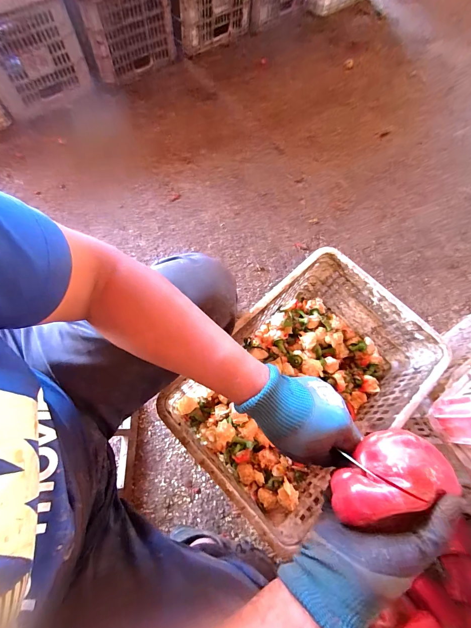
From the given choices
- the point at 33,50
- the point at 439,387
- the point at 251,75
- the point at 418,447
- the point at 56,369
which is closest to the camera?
the point at 418,447

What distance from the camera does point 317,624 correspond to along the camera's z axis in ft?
0.760

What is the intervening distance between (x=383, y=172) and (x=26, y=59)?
4.304 ft

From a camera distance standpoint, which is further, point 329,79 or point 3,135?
point 329,79

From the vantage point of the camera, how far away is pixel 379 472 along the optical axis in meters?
0.275

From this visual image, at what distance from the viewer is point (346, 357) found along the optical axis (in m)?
0.776

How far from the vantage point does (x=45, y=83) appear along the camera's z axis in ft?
3.485

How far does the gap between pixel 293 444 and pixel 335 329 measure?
0.493 m

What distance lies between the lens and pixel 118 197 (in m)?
1.007

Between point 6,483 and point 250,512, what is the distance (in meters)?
0.414

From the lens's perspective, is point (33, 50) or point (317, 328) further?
point (33, 50)

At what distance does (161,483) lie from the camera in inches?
28.63

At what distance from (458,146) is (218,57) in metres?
1.052

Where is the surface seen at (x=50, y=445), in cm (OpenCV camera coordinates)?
(-16.2, 11.6, 25.1)

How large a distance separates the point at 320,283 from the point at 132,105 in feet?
3.497

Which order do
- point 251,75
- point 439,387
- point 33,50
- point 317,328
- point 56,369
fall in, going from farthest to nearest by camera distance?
point 251,75, point 33,50, point 317,328, point 439,387, point 56,369

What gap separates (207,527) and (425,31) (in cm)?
222.7

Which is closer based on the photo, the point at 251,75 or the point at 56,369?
the point at 56,369

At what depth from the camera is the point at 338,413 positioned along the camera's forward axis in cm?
31.8

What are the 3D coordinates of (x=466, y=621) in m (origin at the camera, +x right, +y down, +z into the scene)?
(0.515, 0.686, 0.663)

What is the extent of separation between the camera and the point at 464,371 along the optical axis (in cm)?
59.6

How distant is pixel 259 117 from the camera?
3.905 ft

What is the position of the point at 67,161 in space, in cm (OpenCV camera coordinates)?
(-62.6, -56.5, 108.1)
